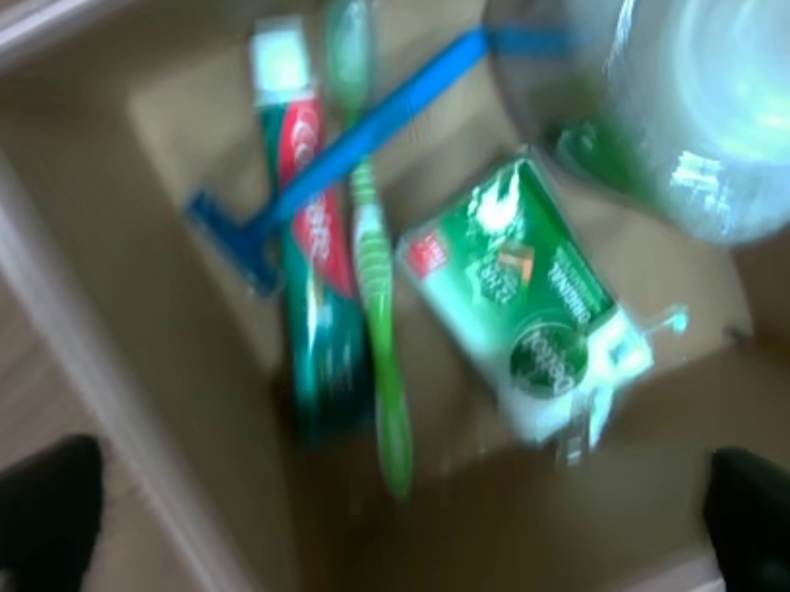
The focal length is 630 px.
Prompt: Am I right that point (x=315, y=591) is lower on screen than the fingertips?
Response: yes

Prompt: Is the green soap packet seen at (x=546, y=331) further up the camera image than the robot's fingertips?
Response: yes

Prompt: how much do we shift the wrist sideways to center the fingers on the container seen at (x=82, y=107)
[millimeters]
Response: left by 98 mm

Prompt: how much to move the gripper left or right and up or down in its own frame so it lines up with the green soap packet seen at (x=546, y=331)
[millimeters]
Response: right by 47 mm, down by 48 mm

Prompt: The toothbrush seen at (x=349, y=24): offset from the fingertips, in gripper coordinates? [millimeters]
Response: left by 20 mm, up by 47 mm, forward by 147 mm

